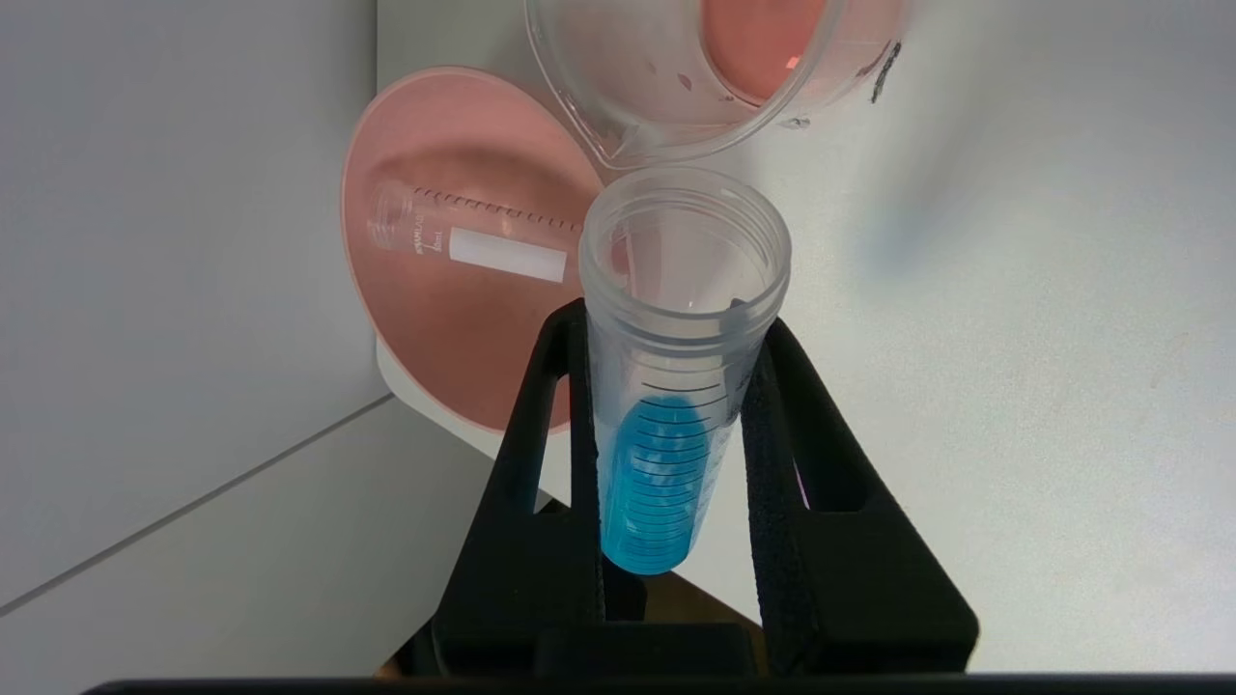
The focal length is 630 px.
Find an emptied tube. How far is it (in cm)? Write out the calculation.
Location: (463, 237)
Edge pixels: (468, 263), (480, 201)
Size in pixels = sqrt((480 - 468)^2 + (263 - 201)^2) = 63 px
Real size: about 2.8 cm
Distance from the camera = focal length * real size / size in pixels = 630 * 2.8 / 63 = 28.0 cm
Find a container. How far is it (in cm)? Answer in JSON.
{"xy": [696, 77], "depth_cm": 22.6}
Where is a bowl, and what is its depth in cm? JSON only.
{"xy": [454, 319], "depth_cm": 31.0}
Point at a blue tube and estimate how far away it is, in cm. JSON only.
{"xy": [676, 386], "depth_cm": 10.5}
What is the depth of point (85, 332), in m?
0.264
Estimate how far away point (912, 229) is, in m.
0.232
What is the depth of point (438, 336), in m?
0.303
